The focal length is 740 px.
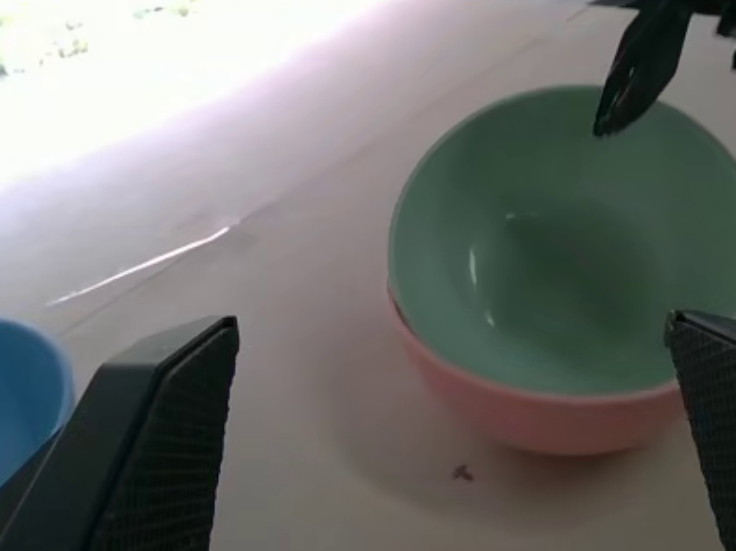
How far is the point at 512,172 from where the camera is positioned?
1.028 feet

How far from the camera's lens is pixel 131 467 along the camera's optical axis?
0.214 feet

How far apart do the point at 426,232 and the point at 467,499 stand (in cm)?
10.4

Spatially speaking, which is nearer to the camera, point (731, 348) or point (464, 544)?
point (731, 348)

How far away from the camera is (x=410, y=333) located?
0.255 metres

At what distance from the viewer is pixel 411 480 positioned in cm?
27.2

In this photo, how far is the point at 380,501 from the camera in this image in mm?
267

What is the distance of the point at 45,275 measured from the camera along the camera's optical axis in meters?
0.428

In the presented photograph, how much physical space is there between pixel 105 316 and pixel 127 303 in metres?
0.014

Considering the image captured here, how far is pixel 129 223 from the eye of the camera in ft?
1.542

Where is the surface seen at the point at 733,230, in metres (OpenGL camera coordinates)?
(0.130, 0.016, -0.256)

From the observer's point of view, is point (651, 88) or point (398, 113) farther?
point (398, 113)

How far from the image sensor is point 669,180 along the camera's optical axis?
28.4cm

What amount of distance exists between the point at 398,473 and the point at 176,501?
0.209m

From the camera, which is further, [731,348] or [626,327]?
[626,327]

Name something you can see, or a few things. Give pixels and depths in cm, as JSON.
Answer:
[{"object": "pink bowl", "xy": [535, 404], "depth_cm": 22.6}]

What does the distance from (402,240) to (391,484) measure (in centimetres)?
9.2

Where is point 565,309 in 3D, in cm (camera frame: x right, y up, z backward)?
(8.3, -1.4, -30.7)
